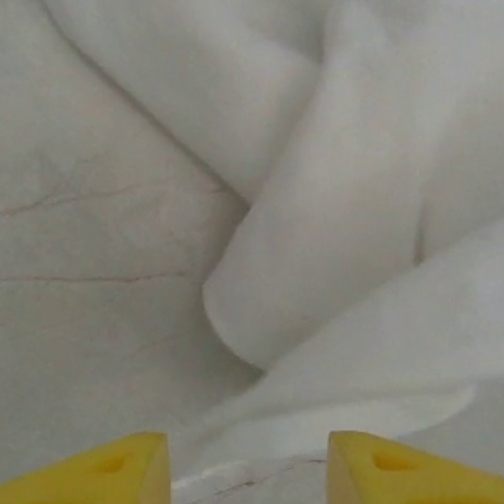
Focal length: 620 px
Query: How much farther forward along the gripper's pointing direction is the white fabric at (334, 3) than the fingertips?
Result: 11.9 cm
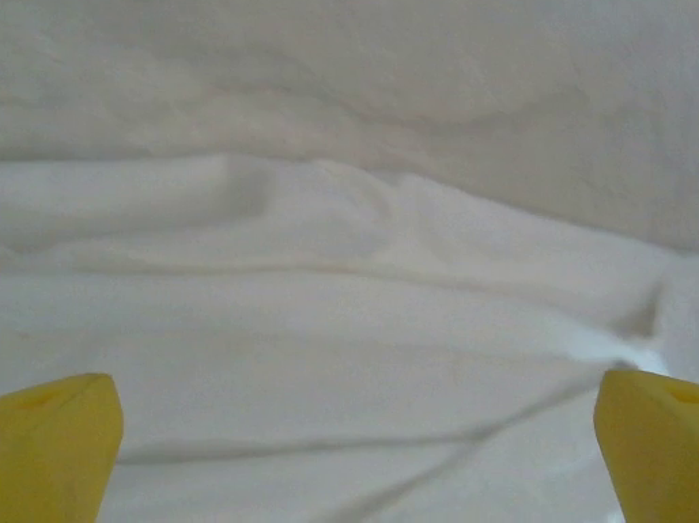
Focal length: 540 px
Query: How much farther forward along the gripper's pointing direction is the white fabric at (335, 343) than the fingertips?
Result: 13.2 cm
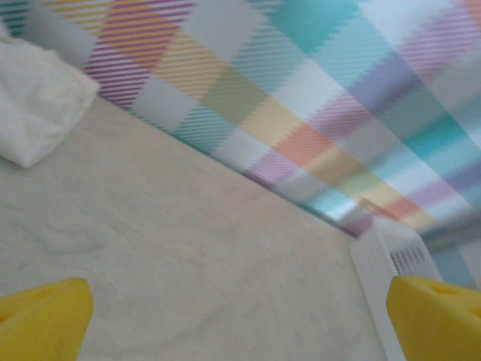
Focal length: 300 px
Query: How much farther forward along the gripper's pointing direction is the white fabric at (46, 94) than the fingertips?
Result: 32.0 cm
